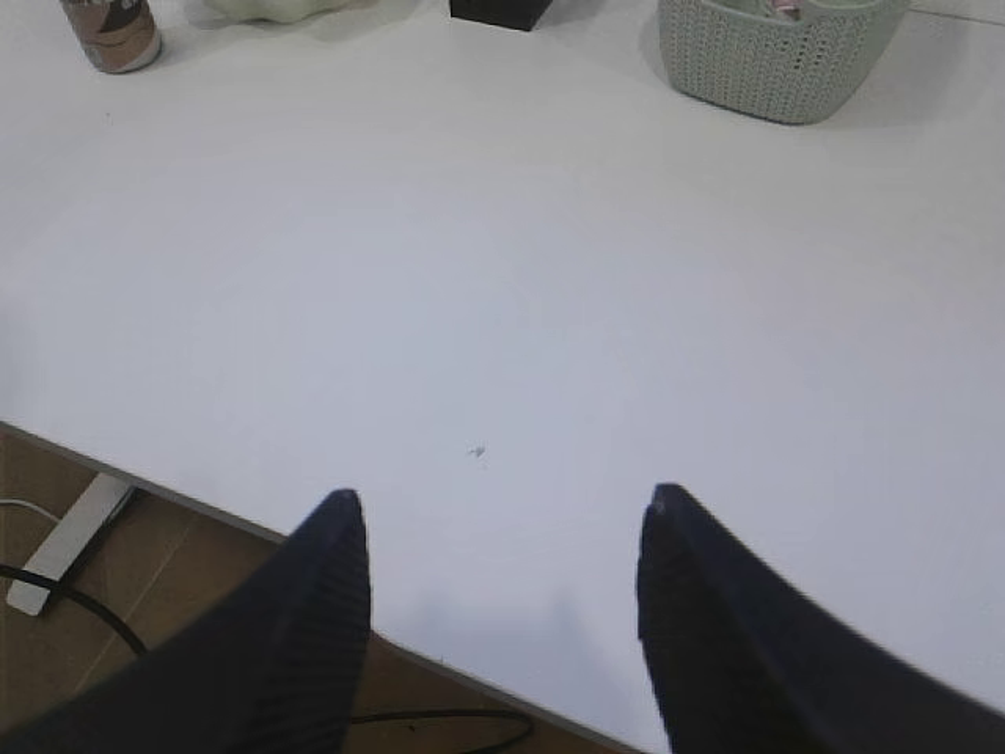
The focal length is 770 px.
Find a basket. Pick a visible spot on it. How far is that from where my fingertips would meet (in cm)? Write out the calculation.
Where the fingertips would meet: pixel (497, 508), depth ≈ 12.1 cm
Basket: pixel (734, 55), depth ≈ 50.1 cm
Ahead = object depth - fingertip depth = 50.1 - 12.1 = 38.0 cm
Right of the fingertips ≈ 14.9 cm
Down from the fingertips ≈ -21.4 cm
Total distance = √(ahead² + right² + down²) = √(38.0² + 14.9² + (-21.4)²) = 46.1 cm
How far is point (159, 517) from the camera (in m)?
1.190
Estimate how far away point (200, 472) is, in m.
0.377
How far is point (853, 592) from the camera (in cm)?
32.7
